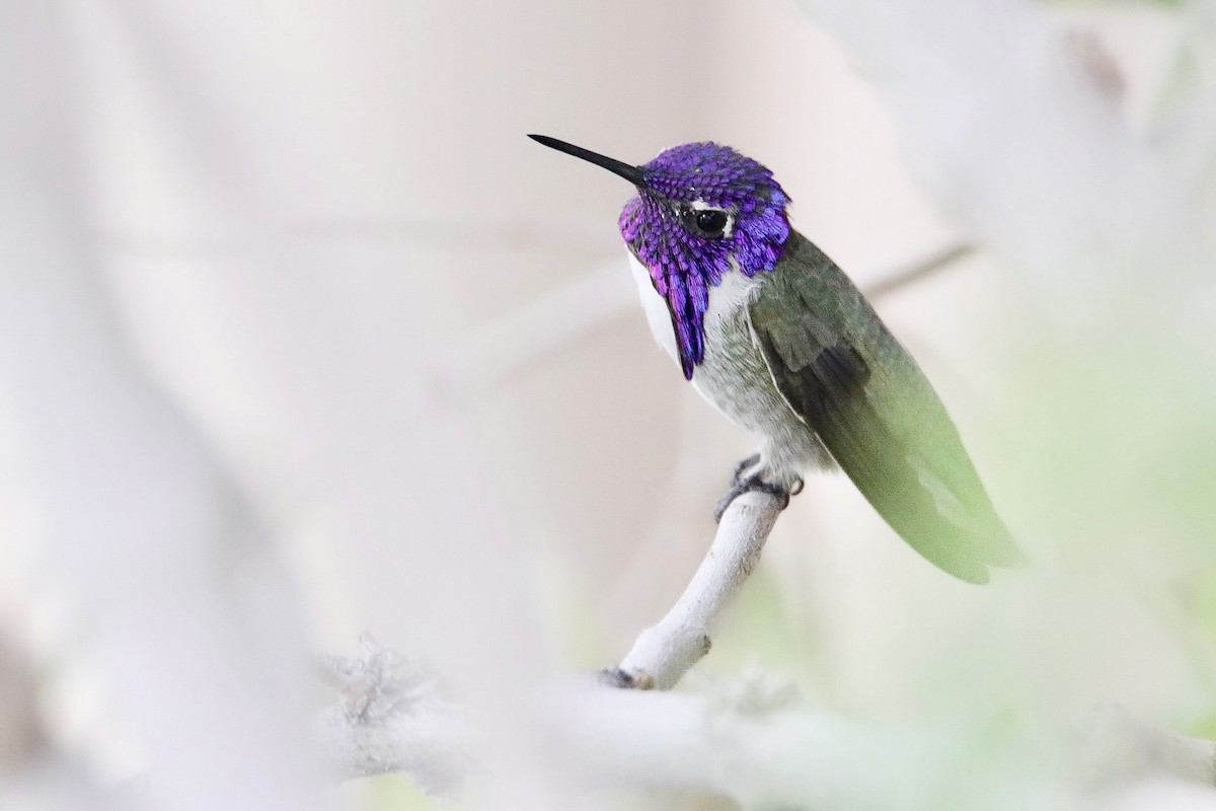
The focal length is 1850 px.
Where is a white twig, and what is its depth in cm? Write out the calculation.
Pixel: (703, 596)
Opposite edges: (642, 686), (771, 496)
Size in pixels = √((771 − 642)² + (686 − 496)²) = 230 px
Physical size ≈ 2.7 cm
Distance = focal length × physical size ÷ size in pixels = 1850 × 2.7 ÷ 230 = 21.7 cm
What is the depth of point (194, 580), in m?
0.147
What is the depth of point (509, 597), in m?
0.148
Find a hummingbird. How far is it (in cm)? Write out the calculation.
Pixel: (795, 354)
Opposite edges: (543, 135), (985, 580)
Size in pixels = √((985 − 543)² + (580 − 135)²) = 627 px
Physical size ≈ 8.5 cm
Distance = focal length × physical size ÷ size in pixels = 1850 × 8.5 ÷ 627 = 25.1 cm
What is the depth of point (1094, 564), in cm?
15.5
